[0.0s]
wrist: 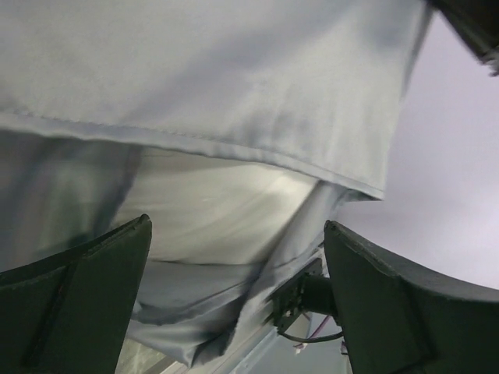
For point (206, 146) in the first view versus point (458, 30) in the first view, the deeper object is point (458, 30) in the first view.
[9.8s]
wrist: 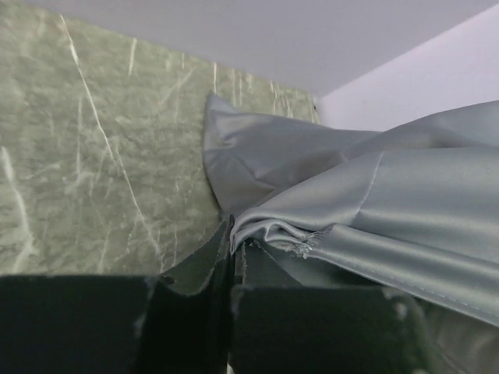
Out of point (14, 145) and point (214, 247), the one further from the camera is point (14, 145).
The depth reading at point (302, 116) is 71.5 centimeters.
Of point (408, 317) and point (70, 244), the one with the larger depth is point (70, 244).
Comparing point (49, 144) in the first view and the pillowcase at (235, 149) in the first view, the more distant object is the pillowcase at (235, 149) in the first view.
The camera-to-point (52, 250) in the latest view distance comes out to 28.4 centimeters.
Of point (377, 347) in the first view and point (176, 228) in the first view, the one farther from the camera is point (176, 228) in the first view.
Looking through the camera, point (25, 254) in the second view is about 26.8 centimeters away.
